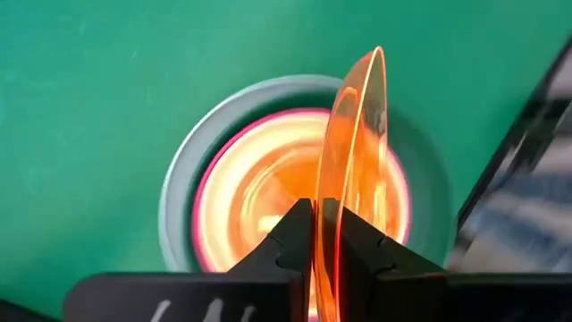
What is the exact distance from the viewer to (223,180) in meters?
0.25

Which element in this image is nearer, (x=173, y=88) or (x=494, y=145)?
(x=173, y=88)

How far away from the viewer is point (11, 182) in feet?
0.84

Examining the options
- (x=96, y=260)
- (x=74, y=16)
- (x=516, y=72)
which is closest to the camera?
(x=74, y=16)

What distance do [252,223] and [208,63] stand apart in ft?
0.50

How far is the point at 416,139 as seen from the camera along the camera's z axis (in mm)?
308

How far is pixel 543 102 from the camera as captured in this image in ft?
1.02

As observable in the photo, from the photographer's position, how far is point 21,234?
0.865 ft

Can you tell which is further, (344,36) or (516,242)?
(516,242)

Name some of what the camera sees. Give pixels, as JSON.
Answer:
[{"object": "hot pink ring", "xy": [213, 170]}]

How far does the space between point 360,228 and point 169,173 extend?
0.723 feet

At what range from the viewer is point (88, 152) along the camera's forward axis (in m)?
0.26

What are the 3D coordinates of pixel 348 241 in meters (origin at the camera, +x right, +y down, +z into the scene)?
(0.015, 0.019, 0.072)

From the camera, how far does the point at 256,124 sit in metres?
0.25

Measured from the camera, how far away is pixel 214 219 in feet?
0.83

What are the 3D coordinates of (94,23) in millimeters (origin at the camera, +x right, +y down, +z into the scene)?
(-169, -122, 249)

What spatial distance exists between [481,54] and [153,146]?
0.35 metres

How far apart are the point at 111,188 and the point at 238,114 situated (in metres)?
0.14
